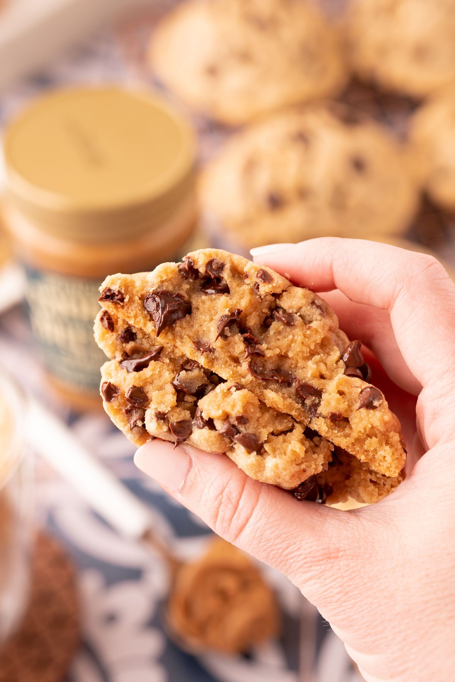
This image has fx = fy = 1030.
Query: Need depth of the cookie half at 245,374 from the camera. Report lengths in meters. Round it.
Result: About 0.26 m.
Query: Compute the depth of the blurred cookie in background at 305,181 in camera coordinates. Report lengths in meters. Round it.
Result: About 0.48 m.
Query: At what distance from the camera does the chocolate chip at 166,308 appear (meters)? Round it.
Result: About 0.26 m.
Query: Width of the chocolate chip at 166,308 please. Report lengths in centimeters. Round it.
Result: About 1 cm.
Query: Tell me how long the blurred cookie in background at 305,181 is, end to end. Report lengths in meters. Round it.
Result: About 0.10 m.
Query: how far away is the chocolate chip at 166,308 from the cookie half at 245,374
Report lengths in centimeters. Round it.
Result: About 3 cm.
